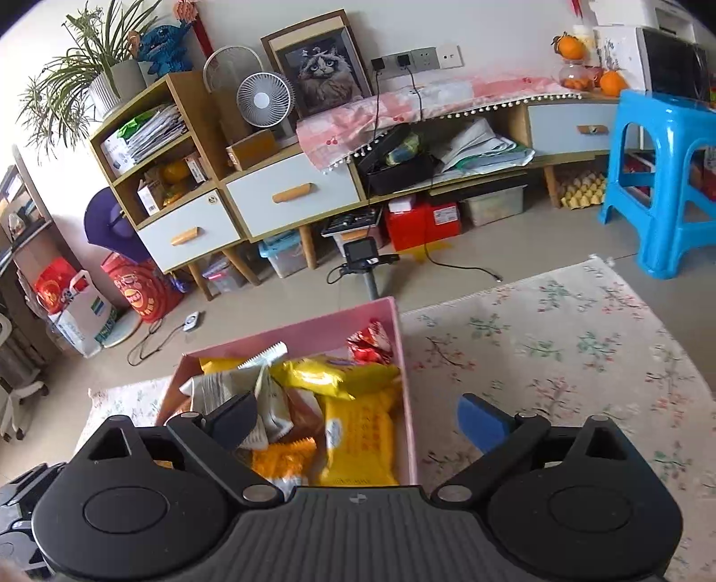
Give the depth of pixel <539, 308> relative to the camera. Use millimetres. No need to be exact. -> 294mm.
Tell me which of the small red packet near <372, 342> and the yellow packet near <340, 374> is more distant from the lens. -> The small red packet.
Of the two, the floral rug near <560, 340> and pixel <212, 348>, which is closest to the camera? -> The floral rug near <560, 340>.
